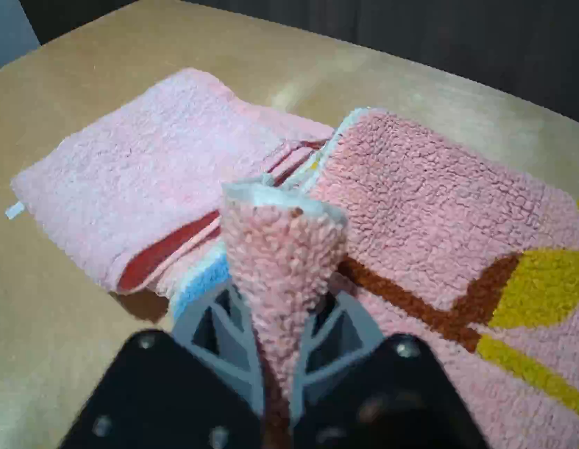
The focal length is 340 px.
**Question:** For this image, determine the depth of the patterned towel at 283,262. [inches] No need to be exact.
**Answer:** 4

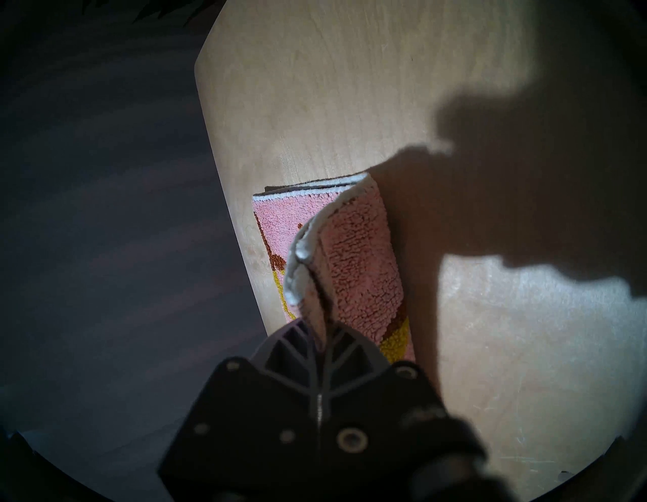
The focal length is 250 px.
**Question:** For this image, determine the depth of the towel at 353,266. [inches] No need to be exact.
**Answer:** 5

